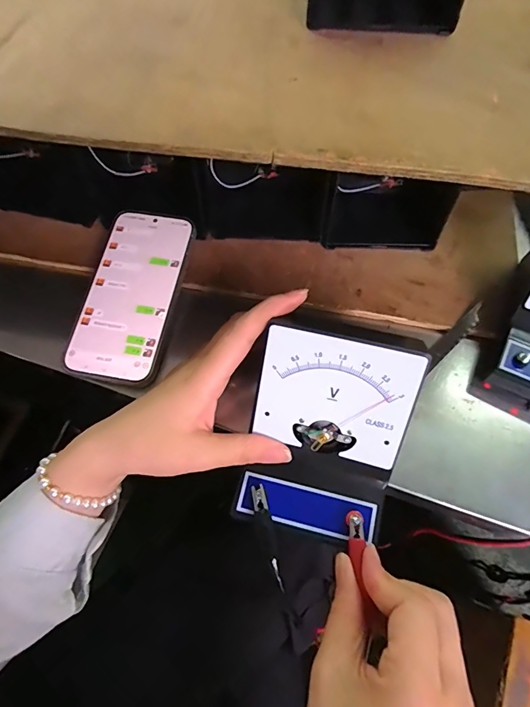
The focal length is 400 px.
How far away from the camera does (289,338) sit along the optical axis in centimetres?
23.7

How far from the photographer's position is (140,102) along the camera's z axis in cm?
24.7

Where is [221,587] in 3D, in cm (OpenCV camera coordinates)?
(-4.6, 24.8, 42.4)

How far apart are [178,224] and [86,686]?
1.436ft

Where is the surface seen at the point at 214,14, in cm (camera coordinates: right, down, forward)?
(-3.5, -23.3, 27.5)

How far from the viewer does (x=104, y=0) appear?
284 millimetres

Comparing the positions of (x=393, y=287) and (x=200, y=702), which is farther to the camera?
(x=200, y=702)

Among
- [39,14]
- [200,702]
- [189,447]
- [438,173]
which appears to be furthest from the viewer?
[200,702]

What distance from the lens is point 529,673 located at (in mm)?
324

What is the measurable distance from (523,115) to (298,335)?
180 mm

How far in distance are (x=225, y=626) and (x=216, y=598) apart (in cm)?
2.7

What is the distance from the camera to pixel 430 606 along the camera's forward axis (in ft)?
0.677

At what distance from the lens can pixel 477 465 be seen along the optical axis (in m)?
0.290

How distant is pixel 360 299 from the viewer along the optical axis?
341 millimetres

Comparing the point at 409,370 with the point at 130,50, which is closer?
the point at 409,370

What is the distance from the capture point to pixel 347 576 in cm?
23.6

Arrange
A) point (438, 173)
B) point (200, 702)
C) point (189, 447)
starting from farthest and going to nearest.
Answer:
1. point (200, 702)
2. point (189, 447)
3. point (438, 173)

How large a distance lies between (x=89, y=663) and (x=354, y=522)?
0.323 m

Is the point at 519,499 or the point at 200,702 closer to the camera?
the point at 519,499

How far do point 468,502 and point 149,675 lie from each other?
13.76 inches

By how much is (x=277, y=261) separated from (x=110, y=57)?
0.185 m

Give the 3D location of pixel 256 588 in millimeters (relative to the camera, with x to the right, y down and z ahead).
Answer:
(-9, 248, 422)

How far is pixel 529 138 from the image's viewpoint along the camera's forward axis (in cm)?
22.3
